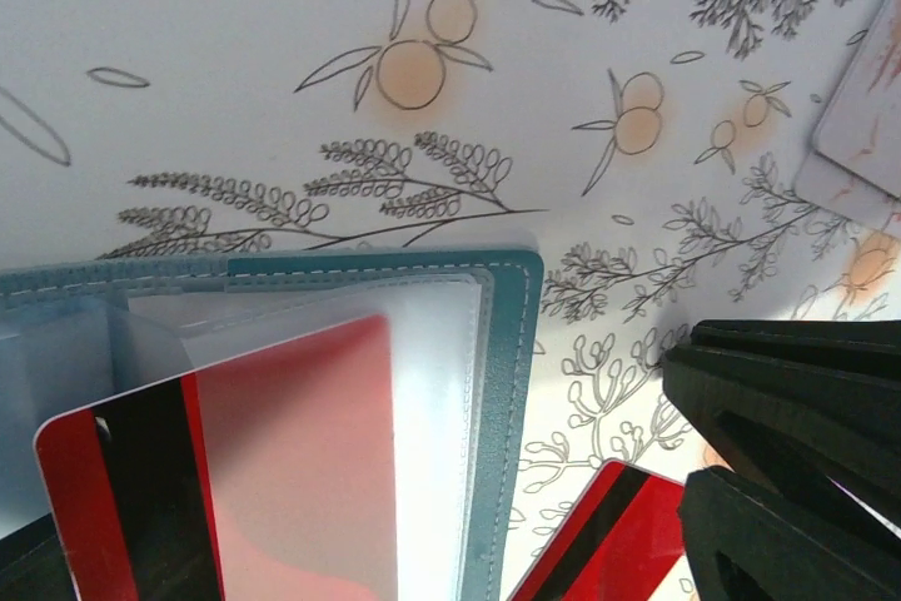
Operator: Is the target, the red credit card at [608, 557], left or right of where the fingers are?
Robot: right
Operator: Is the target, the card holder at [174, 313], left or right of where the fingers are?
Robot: left
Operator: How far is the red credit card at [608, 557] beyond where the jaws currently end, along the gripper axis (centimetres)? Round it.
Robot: 4
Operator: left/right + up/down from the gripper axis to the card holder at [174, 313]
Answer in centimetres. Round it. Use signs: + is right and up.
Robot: -4, 3
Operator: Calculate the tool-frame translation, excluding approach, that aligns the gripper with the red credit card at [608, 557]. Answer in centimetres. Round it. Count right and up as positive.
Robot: 5, -6
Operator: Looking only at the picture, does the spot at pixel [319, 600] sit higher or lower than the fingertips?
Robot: lower
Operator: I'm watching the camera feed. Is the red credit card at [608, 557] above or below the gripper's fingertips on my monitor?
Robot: below
